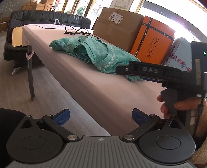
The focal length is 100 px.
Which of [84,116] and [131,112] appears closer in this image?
[131,112]

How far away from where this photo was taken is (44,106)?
0.85 metres

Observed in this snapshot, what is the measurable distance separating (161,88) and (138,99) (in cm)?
20.9

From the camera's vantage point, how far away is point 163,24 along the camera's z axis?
37.0cm

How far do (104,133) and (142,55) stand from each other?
772 millimetres

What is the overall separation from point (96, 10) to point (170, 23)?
8.687ft

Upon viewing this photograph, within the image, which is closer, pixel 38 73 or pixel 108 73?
pixel 108 73

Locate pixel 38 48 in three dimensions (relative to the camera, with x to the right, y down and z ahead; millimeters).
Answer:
(-245, -148, 304)

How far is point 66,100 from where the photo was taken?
1031mm

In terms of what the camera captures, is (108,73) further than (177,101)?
Yes

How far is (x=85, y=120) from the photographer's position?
0.92 m

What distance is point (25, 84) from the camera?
3.062ft

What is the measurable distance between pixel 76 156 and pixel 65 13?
218.0 centimetres

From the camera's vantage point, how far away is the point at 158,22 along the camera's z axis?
0.38m

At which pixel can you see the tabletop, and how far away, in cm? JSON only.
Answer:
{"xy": [103, 93], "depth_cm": 17.9}

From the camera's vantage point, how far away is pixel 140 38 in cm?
50.4

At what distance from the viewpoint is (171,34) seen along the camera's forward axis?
358mm

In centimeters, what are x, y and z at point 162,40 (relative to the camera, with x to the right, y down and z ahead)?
(34.5, -25.5, 41.3)
